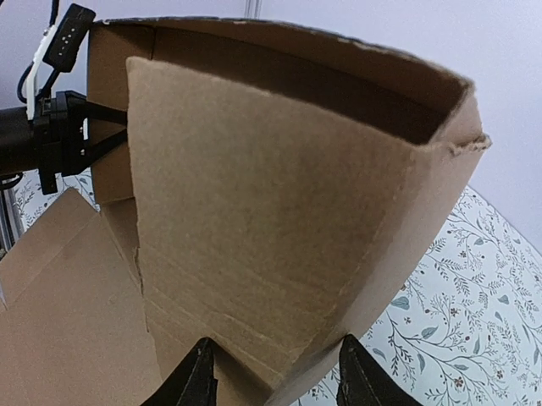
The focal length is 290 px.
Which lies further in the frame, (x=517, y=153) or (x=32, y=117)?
(x=517, y=153)

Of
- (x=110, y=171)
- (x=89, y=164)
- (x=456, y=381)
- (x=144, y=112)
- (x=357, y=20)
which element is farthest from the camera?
(x=357, y=20)

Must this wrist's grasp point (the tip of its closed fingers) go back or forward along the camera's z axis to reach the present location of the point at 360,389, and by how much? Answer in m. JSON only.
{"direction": "back", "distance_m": 0.027}

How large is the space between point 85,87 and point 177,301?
611 millimetres

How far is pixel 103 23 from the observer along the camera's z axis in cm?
16.5

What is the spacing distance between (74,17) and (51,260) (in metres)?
0.23

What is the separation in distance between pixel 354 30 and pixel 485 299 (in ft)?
1.94

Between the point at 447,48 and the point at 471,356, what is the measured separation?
20.73 inches

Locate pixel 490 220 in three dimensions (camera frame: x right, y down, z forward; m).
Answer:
(0.446, 0.039, 0.472)

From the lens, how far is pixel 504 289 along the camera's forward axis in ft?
1.24

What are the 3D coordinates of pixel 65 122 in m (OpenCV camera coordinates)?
(-0.158, -0.061, 0.176)

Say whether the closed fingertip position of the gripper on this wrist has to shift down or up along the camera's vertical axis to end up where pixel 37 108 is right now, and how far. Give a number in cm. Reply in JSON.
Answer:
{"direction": "up", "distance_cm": 12.5}

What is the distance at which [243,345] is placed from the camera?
8.3cm

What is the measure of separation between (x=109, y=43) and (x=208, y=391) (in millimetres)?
241

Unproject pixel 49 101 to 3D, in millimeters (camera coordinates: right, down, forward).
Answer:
(-179, -80, 175)

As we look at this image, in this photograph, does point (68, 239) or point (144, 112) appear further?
point (68, 239)

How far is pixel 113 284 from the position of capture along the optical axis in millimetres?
227

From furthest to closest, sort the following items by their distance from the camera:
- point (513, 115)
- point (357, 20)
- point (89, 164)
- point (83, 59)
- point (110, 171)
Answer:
1. point (357, 20)
2. point (83, 59)
3. point (513, 115)
4. point (110, 171)
5. point (89, 164)

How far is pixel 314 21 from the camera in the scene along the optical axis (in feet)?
1.95

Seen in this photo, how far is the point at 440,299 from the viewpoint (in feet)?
1.18

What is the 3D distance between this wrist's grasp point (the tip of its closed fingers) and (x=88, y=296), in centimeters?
21.4

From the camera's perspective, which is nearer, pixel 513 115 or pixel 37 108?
pixel 37 108

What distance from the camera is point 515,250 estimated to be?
0.43 m

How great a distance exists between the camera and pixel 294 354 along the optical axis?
7.4 cm

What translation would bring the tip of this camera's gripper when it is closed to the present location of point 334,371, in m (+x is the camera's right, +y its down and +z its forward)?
(0.070, 0.142, 0.193)

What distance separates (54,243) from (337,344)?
0.30 m

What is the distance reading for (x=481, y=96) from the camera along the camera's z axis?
42.0 centimetres
